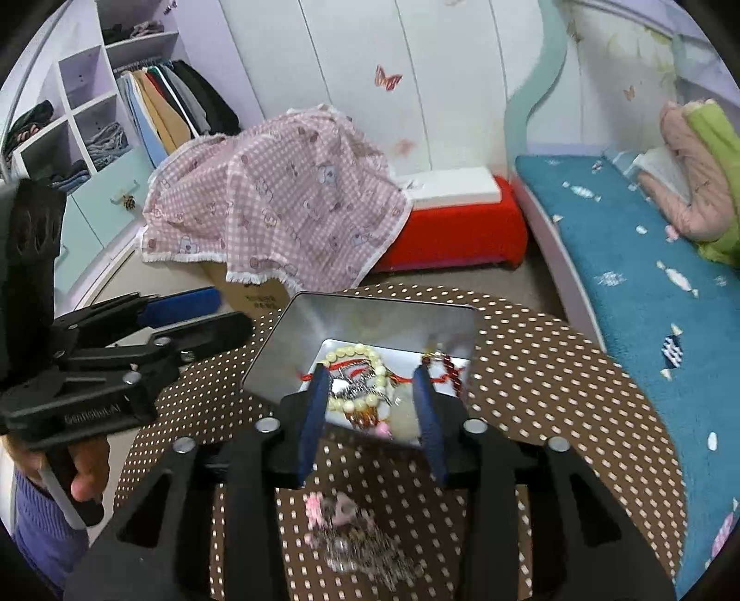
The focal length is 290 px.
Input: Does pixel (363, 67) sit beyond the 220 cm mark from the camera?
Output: No
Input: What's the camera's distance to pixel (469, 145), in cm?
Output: Approximately 113.7 cm
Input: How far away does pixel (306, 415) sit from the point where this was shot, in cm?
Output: Approximately 8.2 cm
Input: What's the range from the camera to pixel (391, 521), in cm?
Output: Approximately 15.0 cm
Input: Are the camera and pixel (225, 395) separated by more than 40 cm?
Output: No
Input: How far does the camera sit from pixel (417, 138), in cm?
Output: Approximately 116.5 cm
